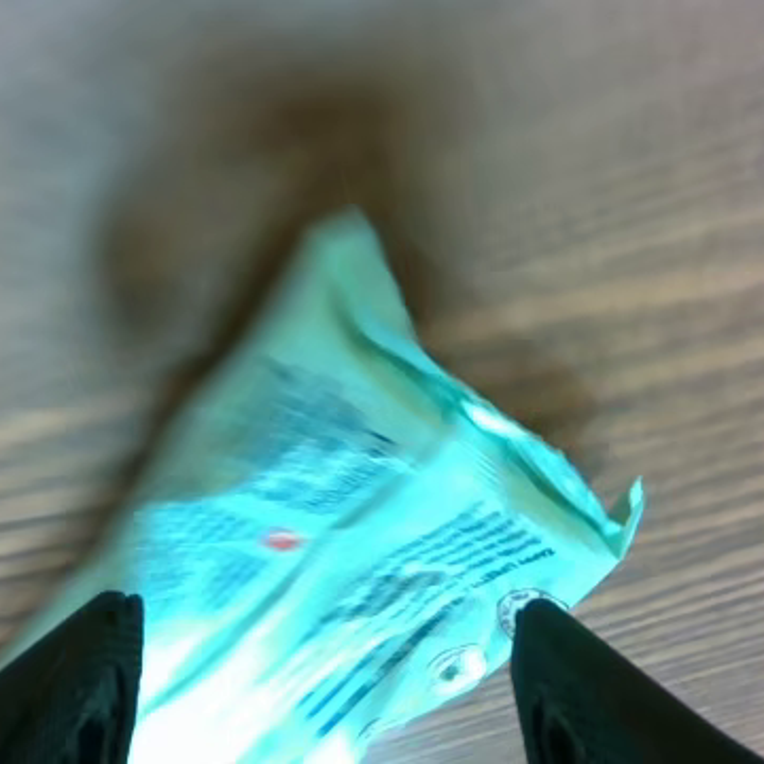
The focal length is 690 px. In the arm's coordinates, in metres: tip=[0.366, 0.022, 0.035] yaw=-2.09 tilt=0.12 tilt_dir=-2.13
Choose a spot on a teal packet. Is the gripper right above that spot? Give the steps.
Teal packet: at (359, 518)
Where the gripper would land: (311, 511)
Offset right in the image ~ 0.009 m
Offset up in the image ~ -0.002 m
Image right, in the arm's axes = (cos(yaw), sin(yaw)) = (cos(-2.09), sin(-2.09)) = (-0.496, -0.868)
Image up, in the arm's axes = (-sin(yaw), cos(yaw)) = (0.868, -0.496)
Move = offset right * image right + offset up * image up = 0.009 * (-0.496, -0.868) + (-0.002) * (0.868, -0.496) = (-0.006, -0.007) m
Goal = tip + move = (0.366, 0.022) + (-0.006, -0.007) = (0.360, 0.015) m
Distance to move = sqrt((-0.006)**2 + (-0.007)**2) = 0.009 m
Lined up (within 0.02 m)? 0.009 < 0.02, so yes
